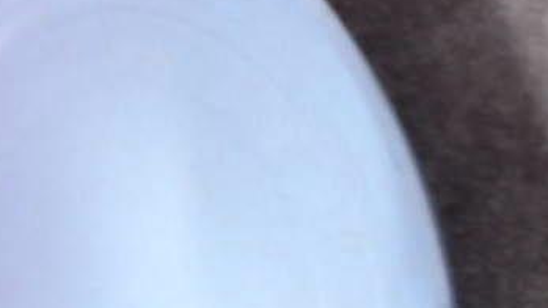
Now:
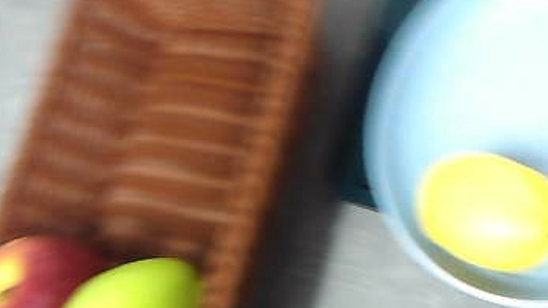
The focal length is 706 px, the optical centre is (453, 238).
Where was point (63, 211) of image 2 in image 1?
out of view
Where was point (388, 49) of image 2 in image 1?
out of view
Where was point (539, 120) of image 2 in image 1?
out of view
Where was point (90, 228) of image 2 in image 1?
out of view
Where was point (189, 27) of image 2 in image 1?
out of view
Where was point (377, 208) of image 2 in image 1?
out of view
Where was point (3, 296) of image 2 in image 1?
out of view
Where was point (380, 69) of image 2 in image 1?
out of view
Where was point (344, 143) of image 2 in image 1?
out of view
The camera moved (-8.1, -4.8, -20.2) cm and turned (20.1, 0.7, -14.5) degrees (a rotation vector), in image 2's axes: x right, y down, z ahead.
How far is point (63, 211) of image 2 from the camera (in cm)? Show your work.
Same point in image 1: out of view, so can't triangulate
Depth ≈ 45.7 cm
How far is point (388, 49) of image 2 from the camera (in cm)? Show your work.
Same point in image 1: out of view, so can't triangulate
Depth ≈ 43.3 cm
